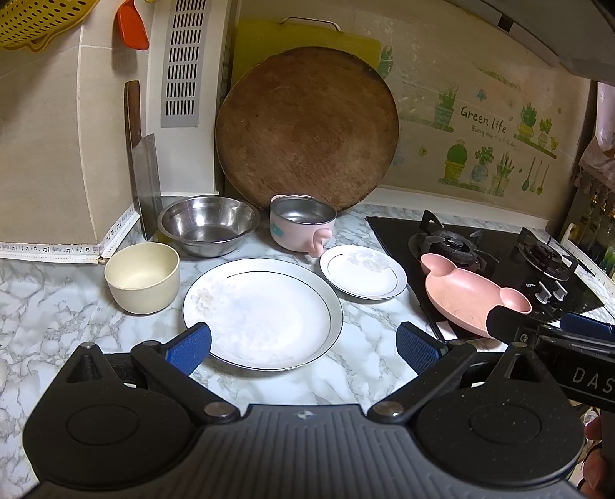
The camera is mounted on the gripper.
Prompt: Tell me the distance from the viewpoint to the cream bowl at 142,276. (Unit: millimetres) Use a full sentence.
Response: The camera is separated from the cream bowl at 142,276 by 415 millimetres.

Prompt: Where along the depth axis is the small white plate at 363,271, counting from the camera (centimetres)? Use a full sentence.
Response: From the lens, the small white plate at 363,271 is about 51.7 centimetres away.

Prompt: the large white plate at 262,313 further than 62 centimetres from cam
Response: no

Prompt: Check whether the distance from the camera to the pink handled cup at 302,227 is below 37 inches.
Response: yes

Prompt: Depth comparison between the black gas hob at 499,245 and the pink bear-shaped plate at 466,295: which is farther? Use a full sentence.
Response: Looking at the black gas hob at 499,245 and the pink bear-shaped plate at 466,295, the one further back is the black gas hob.

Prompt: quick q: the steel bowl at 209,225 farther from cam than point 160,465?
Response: yes

